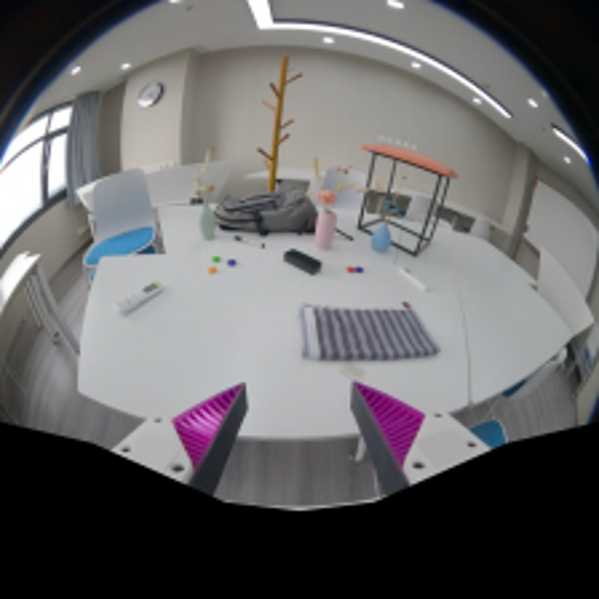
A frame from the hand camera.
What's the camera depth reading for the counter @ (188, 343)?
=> Looks like 48.7 cm.
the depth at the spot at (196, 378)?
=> I'd estimate 42.1 cm.
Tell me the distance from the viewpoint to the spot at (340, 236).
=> That's 105.3 cm.
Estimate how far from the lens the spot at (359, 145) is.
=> It's roughly 243.2 cm from the lens.
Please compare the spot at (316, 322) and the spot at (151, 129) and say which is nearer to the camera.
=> I'd say the spot at (316, 322).
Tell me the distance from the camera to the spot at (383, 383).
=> Somewhere near 45.8 cm.
